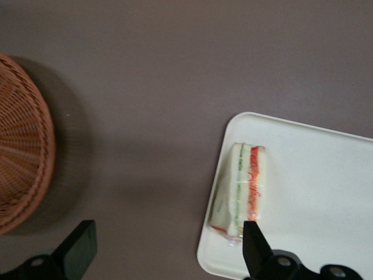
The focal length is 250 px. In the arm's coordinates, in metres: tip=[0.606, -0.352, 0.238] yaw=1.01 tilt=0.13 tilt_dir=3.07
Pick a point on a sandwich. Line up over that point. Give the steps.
Sandwich: pixel (242, 192)
Going straight down, the gripper lands at: (190, 169)
Offset right in the picture ≈ 0.072 m
Offset up in the picture ≈ -0.021 m
Picture right, in the arm's axes = (cos(yaw), sin(yaw)) = (cos(1.01), sin(1.01)) = (0.532, 0.847)
Picture up, in the arm's axes = (-sin(yaw), cos(yaw)) = (-0.847, 0.532)
Move = offset right × picture right + offset up × picture up = 0.072 × (0.532, 0.847) + (-0.021) × (-0.847, 0.532) = (0.056, 0.050) m
New position = tip + move = (0.606, -0.352) + (0.056, 0.050) = (0.662, -0.302) m
Distance to move = √(0.056² + 0.050²) = 0.075 m
Already lined up (within 0.02 m)? 0.075 ≥ 0.02, so no
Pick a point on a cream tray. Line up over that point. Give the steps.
Cream tray: pixel (330, 198)
Going straight down, the gripper lands at: (190, 169)
Offset right in the picture ≈ 0.218 m
Offset up in the picture ≈ -0.046 m
Picture right, in the arm's axes = (cos(yaw), sin(yaw)) = (cos(1.01), sin(1.01)) = (0.532, 0.847)
Picture up, in the arm's axes = (-sin(yaw), cos(yaw)) = (-0.847, 0.532)
Move = offset right × picture right + offset up × picture up = 0.218 × (0.532, 0.847) + (-0.046) × (-0.847, 0.532) = (0.155, 0.160) m
New position = tip + move = (0.606, -0.352) + (0.155, 0.160) = (0.761, -0.192) m
Distance to move = √(0.155² + 0.160²) = 0.223 m
Already lined up (within 0.02 m)? 0.223 ≥ 0.02, so no
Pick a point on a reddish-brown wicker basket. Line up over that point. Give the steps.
Reddish-brown wicker basket: pixel (12, 147)
Going straight down, the gripper lands at: (190, 169)
Offset right in the picture ≈ -0.282 m
Offset up in the picture ≈ 0.037 m
Picture right, in the arm's axes = (cos(yaw), sin(yaw)) = (cos(1.01), sin(1.01)) = (0.532, 0.847)
Picture up, in the arm's axes = (-sin(yaw), cos(yaw)) = (-0.847, 0.532)
Move = offset right × picture right + offset up × picture up = -0.282 × (0.532, 0.847) + 0.037 × (-0.847, 0.532) = (-0.181, -0.219) m
New position = tip + move = (0.606, -0.352) + (-0.181, -0.219) = (0.425, -0.571) m
Distance to move = √((-0.181)² + (-0.219)²) = 0.284 m
Already lined up (within 0.02 m)? 0.284 ≥ 0.02, so no
